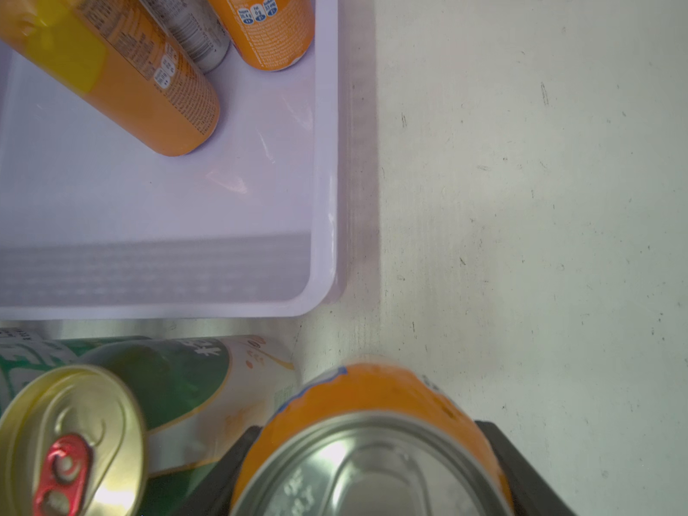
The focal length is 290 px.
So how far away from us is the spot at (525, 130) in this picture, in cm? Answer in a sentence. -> Seen from the camera, the spot at (525, 130) lies at a depth of 19.8 cm.
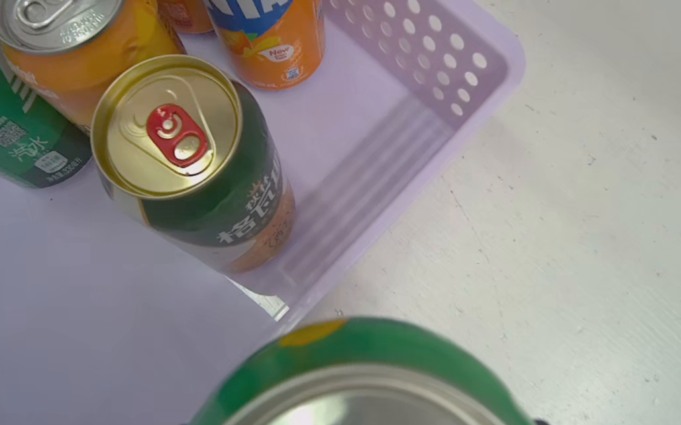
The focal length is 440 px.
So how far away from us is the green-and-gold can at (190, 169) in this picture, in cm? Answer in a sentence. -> Seen from the camera, the green-and-gold can at (190, 169) lies at a depth of 16.1 cm.
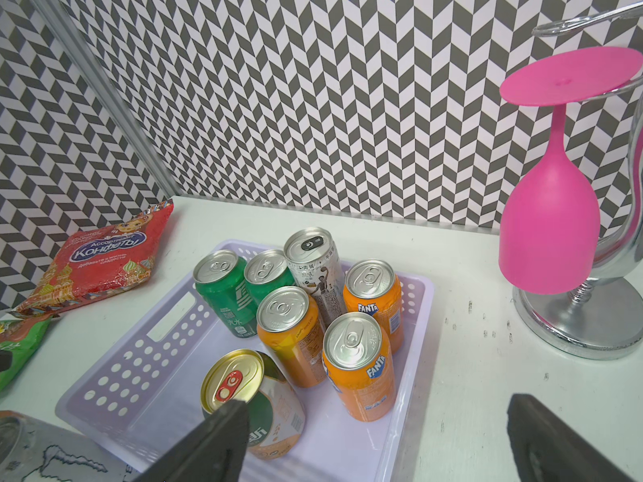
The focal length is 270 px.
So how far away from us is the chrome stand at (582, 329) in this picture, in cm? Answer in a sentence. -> Seen from the camera, the chrome stand at (582, 329) lies at a depth of 27.4 cm.
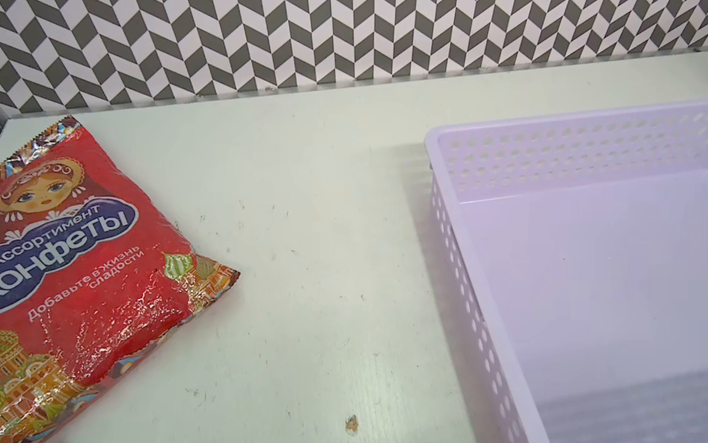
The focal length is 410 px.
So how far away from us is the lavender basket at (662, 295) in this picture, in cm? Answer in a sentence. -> Seen from the camera, the lavender basket at (662, 295) lies at a depth of 34.3 cm.
